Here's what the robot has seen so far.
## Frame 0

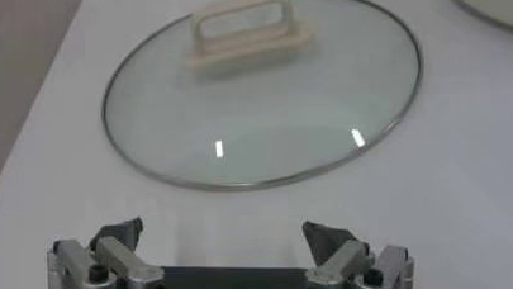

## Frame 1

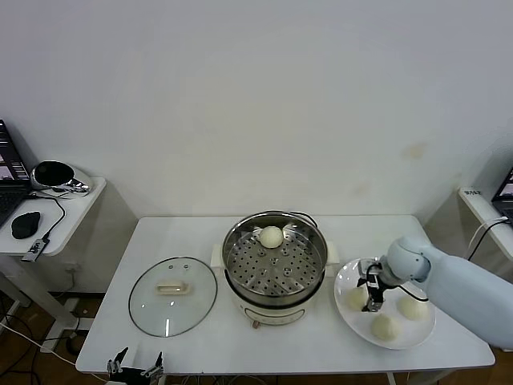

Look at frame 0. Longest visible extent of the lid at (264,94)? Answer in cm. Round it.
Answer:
Around 27 cm, longest side.
